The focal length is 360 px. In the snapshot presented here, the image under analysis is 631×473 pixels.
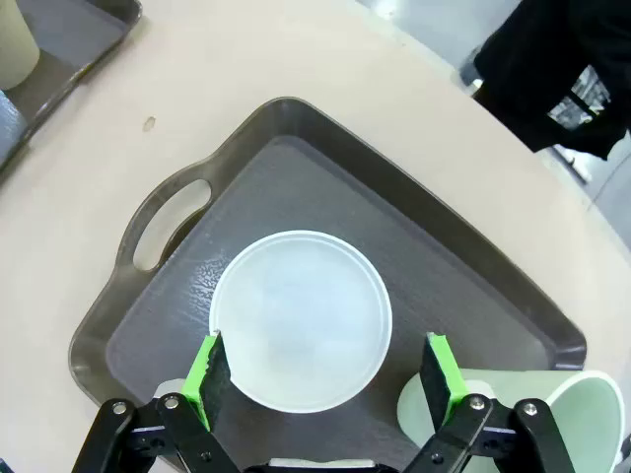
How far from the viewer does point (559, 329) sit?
11.35 inches

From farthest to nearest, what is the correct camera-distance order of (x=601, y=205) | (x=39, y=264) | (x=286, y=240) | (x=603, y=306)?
(x=601, y=205), (x=603, y=306), (x=39, y=264), (x=286, y=240)

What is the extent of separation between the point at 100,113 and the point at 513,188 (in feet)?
1.357

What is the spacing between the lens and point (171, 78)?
0.296 metres

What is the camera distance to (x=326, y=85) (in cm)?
31.7

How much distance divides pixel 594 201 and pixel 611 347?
152.8cm

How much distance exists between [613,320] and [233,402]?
42.7 cm

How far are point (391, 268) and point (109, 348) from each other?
0.237m

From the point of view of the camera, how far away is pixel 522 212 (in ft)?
1.061

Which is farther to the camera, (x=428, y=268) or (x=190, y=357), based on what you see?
(x=428, y=268)

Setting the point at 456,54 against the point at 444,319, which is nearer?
the point at 444,319

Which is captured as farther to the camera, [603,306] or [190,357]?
[603,306]

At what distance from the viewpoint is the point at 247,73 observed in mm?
307

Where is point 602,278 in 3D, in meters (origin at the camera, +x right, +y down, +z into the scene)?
(0.334, 0.040, 0.329)

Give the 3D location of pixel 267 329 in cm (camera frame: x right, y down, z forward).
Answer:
(-3.6, 5.8, 23.9)

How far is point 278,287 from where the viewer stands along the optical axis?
0.801ft

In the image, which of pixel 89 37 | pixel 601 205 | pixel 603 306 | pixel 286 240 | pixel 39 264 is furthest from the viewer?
pixel 601 205

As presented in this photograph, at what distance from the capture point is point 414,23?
4.847 feet

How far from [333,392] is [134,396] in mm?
156

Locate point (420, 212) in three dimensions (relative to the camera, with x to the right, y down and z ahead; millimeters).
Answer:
(84, -27, 291)

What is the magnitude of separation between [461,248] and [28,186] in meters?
0.403

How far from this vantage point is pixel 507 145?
33.8cm

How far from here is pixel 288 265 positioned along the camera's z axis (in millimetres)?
247
